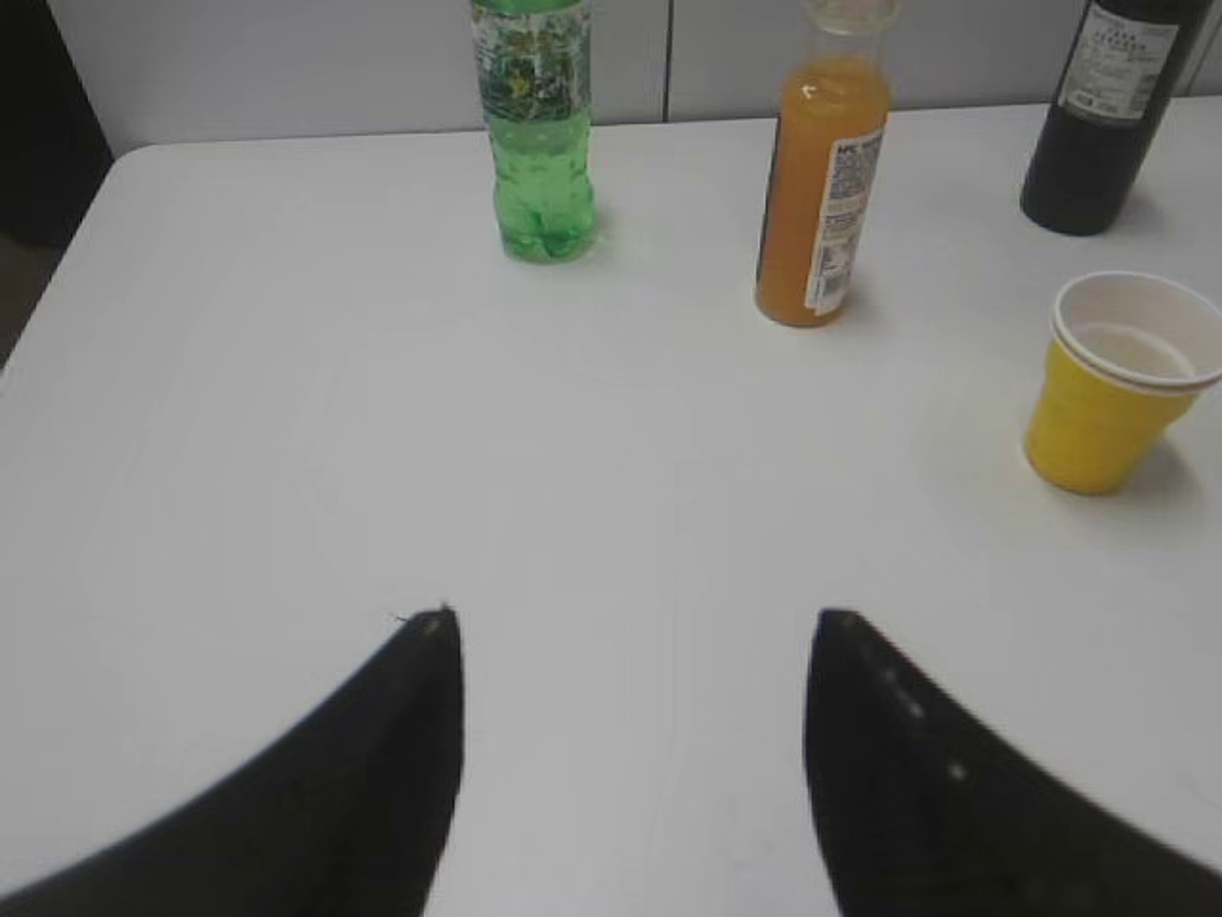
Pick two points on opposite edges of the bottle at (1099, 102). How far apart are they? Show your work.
Physical size ≈ 5.7 cm
Edge pixels: (1058, 85), (1155, 126)
Apparent size = √((1155 - 1058)² + (126 - 85)²) = 105 px
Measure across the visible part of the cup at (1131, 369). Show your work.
Physical size ≈ 9.7 cm
Edge pixels: (1104, 492), (1152, 276)
Apparent size = √((1152 - 1104)² + (492 - 276)²) = 221 px
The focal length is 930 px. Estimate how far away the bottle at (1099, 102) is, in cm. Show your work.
Depth = focal length × physical size / apparent size = 930 × 5.7 / 105 = 50.5 cm
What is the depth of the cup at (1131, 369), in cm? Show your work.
Depth = focal length × physical size / apparent size = 930 × 9.7 / 221 = 40.8 cm
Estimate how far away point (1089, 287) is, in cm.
41.5
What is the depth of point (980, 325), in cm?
52.4
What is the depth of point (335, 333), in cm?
50.5
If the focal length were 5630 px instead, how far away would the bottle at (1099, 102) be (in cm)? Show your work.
Depth = focal length × physical size / apparent size = 5630 × 5.7 / 105 = 305.6 cm
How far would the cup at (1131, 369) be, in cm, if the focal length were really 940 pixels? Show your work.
Depth = focal length × physical size / apparent size = 940 × 9.7 / 221 = 41.3 cm
